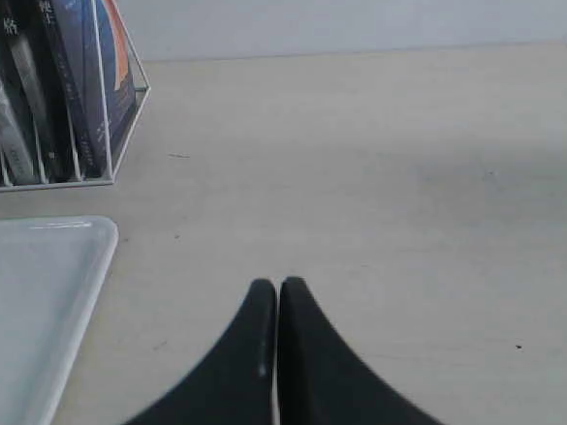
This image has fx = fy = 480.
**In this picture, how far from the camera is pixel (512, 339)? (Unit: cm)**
29.8

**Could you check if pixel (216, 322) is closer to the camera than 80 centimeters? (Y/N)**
Y.

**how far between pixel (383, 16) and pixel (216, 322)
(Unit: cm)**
46.2

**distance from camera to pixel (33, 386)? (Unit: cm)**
28.5

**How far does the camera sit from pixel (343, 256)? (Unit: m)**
0.357

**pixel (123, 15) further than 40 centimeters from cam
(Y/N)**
Y.

